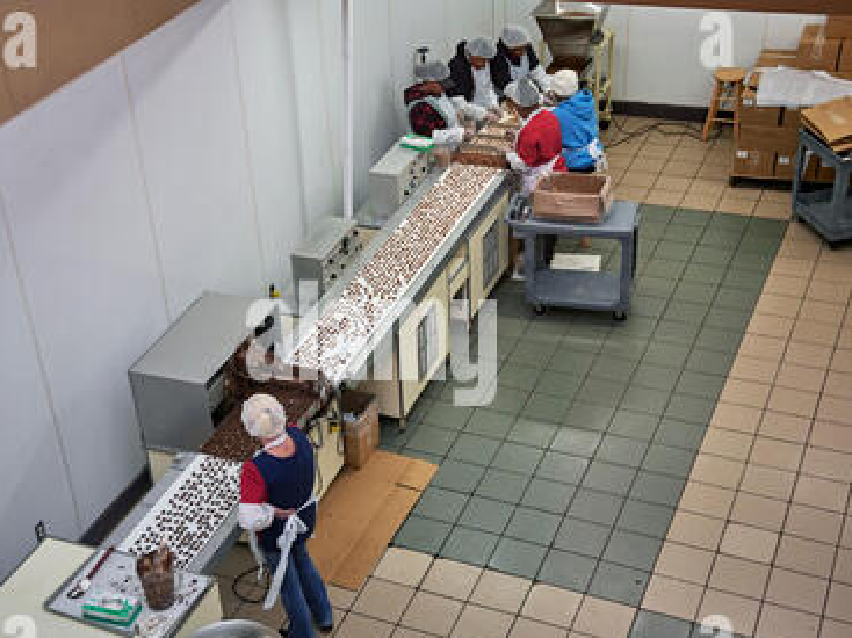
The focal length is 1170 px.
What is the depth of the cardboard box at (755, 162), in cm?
1053.9
